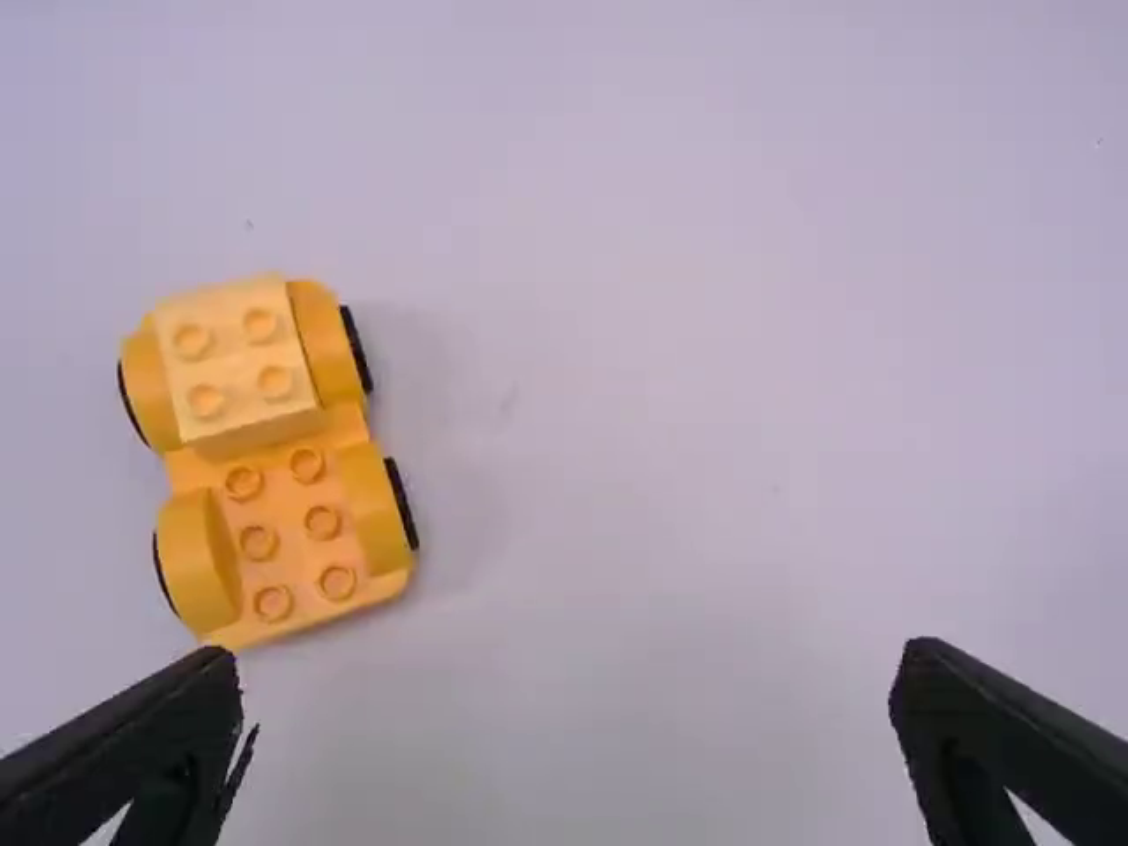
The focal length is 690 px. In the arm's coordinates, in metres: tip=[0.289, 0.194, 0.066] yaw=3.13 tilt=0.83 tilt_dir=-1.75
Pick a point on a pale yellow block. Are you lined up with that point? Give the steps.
Pale yellow block: pixel (228, 362)
Spot straight below the gripper: (506, 687)
Gap right in the image ~ -0.074 m
Gap up in the image ~ 0.074 m
Image right, in the arm's axes = (cos(yaw), sin(yaw)) = (cos(3.13), sin(3.13)) = (-1.000, 0.012)
Image up, in the arm's axes = (-sin(yaw), cos(yaw)) = (-0.012, -1.000)
Move = gap right * image right + gap up * image up = -0.074 * (-1.000, 0.012) + 0.074 * (-0.012, -1.000) = (0.073, -0.075) m
Target = tip + move = (0.289, 0.194) + (0.073, -0.075) = (0.362, 0.119) m
Distance to move = sqrt(0.073**2 + (-0.075)**2) = 0.105 m
Lined up (within 0.02 m)? 0.105 >= 0.02, so no
